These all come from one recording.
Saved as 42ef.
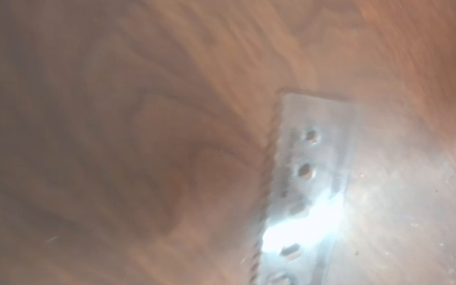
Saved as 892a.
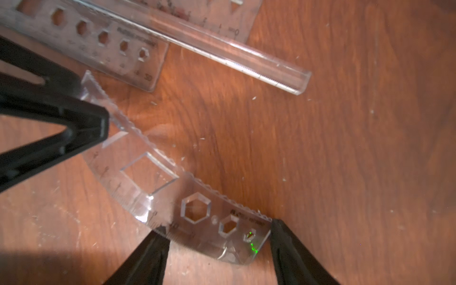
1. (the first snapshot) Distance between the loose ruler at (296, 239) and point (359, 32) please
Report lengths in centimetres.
I get 8.6 centimetres.
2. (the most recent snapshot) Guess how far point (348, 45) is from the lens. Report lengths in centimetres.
It's 8.7 centimetres away.
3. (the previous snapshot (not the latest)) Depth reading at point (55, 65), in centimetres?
It's 11.8 centimetres away.
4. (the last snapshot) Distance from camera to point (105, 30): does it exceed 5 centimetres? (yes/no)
yes
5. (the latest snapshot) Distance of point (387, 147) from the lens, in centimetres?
Somewhere near 8.8 centimetres.
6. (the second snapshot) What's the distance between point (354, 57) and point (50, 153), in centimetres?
Straight line: 15.3 centimetres.
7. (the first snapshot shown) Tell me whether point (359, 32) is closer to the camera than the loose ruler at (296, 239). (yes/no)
yes
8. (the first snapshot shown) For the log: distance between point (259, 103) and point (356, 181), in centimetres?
I get 5.4 centimetres.
